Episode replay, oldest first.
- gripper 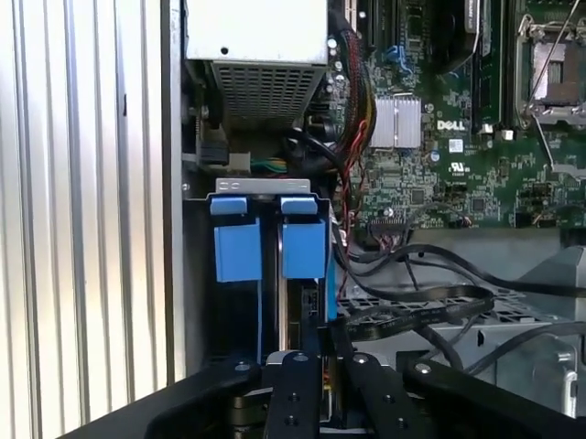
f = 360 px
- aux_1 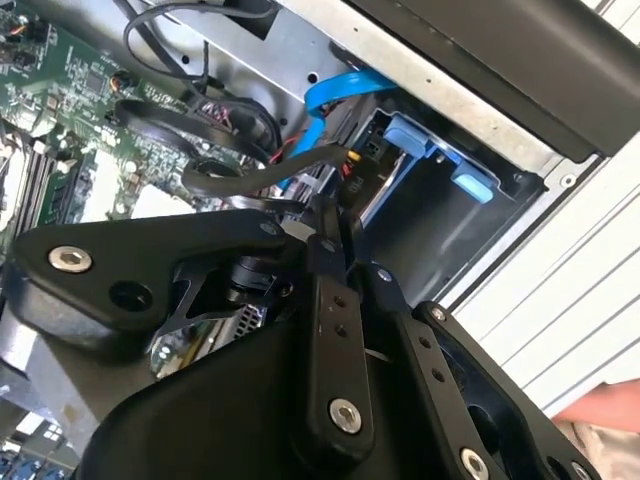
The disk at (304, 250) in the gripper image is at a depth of seven inches.
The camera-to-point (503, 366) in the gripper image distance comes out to nine inches.
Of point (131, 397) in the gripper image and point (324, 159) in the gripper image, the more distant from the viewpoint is point (131, 397) in the gripper image.
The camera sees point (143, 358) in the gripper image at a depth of twelve inches.
